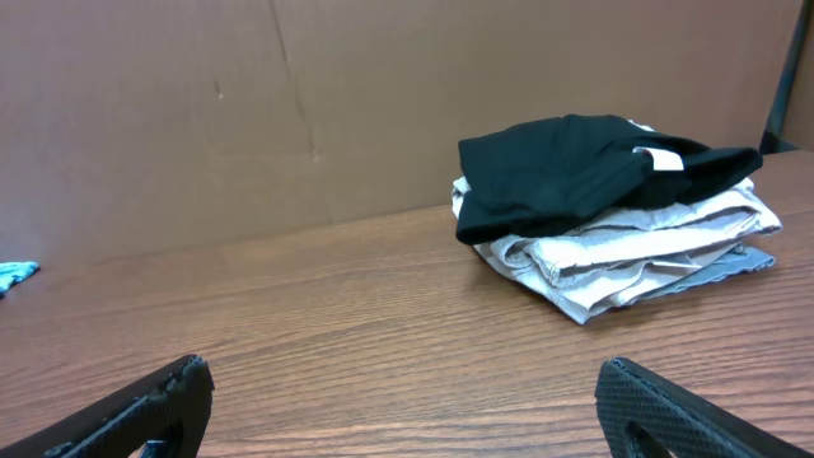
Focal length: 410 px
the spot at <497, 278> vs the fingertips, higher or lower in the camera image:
Higher.
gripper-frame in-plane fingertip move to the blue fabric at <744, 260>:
30 cm right, 10 cm down.
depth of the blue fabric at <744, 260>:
36 cm.
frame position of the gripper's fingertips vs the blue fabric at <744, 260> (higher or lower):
Lower.
